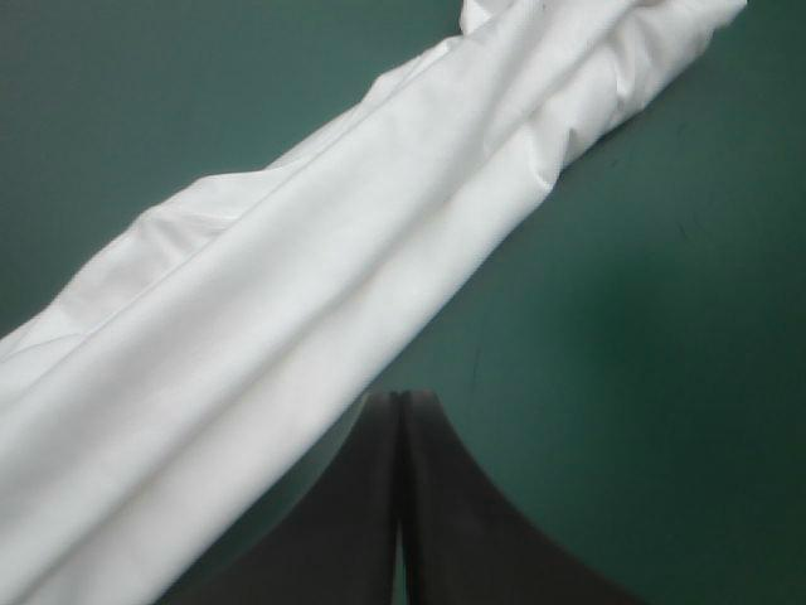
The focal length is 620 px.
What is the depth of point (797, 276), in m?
0.36
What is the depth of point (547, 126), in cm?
32.7
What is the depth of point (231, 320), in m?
0.26
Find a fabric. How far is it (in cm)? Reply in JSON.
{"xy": [205, 347], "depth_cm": 25.2}
